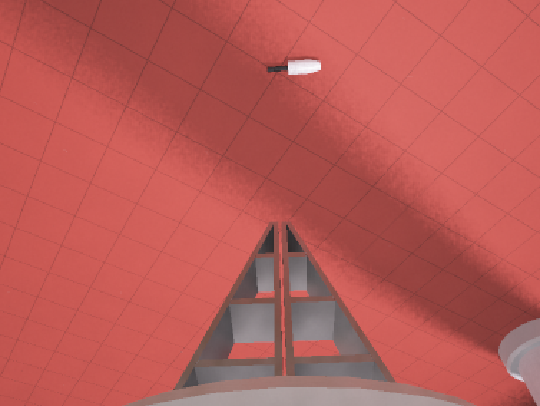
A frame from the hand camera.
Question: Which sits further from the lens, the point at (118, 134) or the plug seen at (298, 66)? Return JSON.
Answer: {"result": "point at (118, 134)"}

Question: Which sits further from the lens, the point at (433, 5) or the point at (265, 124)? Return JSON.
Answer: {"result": "point at (265, 124)"}

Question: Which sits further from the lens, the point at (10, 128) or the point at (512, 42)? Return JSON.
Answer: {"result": "point at (10, 128)"}

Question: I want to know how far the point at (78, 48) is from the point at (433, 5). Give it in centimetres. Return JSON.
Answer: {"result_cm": 23.0}

